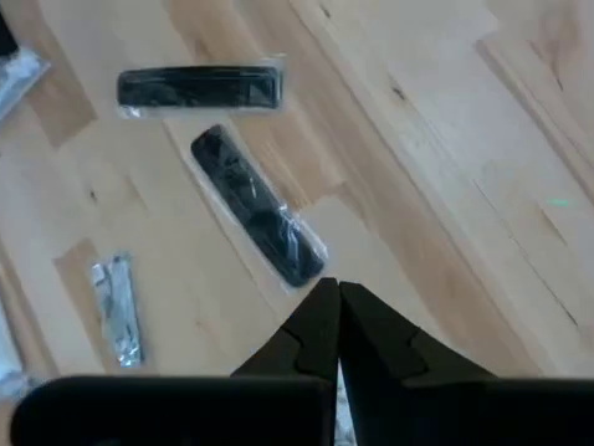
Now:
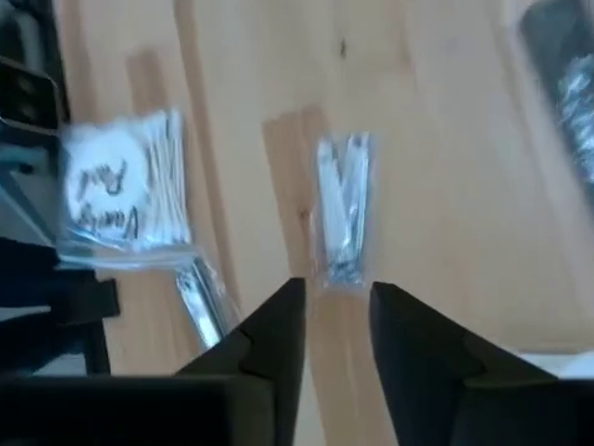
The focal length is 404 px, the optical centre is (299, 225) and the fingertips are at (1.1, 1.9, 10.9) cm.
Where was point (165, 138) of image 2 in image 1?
out of view
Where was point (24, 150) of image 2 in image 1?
out of view
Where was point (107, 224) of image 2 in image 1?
out of view
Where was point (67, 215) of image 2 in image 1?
out of view
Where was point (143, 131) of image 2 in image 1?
out of view
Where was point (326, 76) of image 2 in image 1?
[86, 215]
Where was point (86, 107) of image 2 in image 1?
out of view
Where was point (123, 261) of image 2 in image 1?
out of view
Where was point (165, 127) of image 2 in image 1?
out of view
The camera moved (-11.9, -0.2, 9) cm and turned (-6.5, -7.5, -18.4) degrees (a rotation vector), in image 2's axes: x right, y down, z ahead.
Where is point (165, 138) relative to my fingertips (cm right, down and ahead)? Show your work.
Same point in image 1: out of view, so can't triangulate
Estimated depth ≈ 24.1 cm
Right of the camera = (x - centre x) * depth / focal length = (165 - 299) * 24.1 / 404 = -8.0 cm
Down from the camera = (y - centre y) * depth / focal length = (138 - 225) * 24.1 / 404 = -5.2 cm
From the fingertips = (right, down, depth) - fingertips = (-8.0, -5.2, 24.1) - (1.1, 1.9, 10.9) = (-9.1, -7.1, 13.2) cm
Would the fingertips close on that exact spot? no
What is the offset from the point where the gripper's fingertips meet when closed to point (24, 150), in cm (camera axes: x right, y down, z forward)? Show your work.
Same point in image 1: out of view, so can't triangulate
Estimated depth ≈ 27.6 cm
Right of the camera ≈ -19.0 cm
Down from the camera ≈ -5.1 cm
From the fingertips = (right, down, depth) - fingertips = (-19.0, -5.1, 27.6) - (1.1, 1.9, 10.9) = (-20.1, -7.0, 16.7) cm
Would the fingertips close on that exact spot? no
